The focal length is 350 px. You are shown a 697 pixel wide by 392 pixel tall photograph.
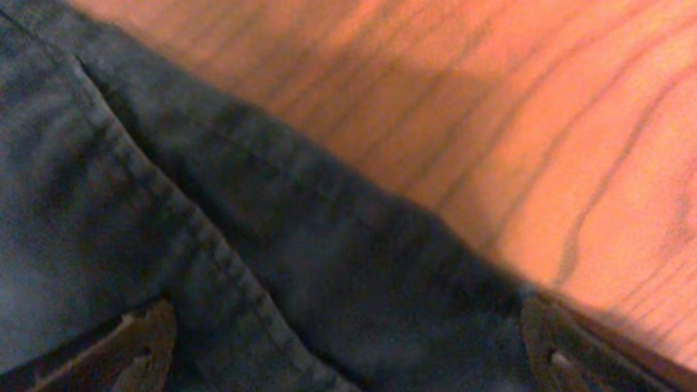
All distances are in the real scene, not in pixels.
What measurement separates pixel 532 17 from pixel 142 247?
13.7 cm

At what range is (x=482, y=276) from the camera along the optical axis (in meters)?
0.104

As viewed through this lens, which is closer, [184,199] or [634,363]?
[634,363]

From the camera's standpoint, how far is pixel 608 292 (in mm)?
107

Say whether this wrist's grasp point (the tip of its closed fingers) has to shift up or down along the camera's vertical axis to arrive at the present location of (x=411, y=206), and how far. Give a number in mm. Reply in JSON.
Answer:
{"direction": "up", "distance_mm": 31}

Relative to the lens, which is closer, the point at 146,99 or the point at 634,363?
the point at 634,363

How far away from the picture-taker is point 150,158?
0.335 ft

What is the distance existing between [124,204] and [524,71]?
0.415 feet

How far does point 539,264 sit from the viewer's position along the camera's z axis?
0.348ft

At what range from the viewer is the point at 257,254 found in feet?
0.336

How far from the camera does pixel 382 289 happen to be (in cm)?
10.3

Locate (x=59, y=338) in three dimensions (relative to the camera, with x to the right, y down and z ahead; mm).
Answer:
(-82, 41, 100)

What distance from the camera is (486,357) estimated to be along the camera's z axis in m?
0.102

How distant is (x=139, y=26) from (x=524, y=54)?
11.7 cm

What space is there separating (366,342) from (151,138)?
8.6cm

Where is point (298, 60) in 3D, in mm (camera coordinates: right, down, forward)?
(-14, -40, 106)

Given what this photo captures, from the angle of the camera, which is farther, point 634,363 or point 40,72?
point 40,72

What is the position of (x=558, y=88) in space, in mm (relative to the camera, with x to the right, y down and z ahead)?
(66, -33, 109)

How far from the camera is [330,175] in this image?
0.104 meters

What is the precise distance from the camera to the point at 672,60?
11.1cm

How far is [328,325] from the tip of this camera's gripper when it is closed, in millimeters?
9

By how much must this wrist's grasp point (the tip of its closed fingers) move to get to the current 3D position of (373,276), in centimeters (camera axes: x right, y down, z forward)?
(0.8, -1.1, 0.8)

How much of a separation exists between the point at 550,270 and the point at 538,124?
45 mm

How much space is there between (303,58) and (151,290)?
0.081 meters

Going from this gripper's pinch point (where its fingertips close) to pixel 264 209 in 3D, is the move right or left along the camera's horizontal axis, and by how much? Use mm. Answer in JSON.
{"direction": "left", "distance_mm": 23}
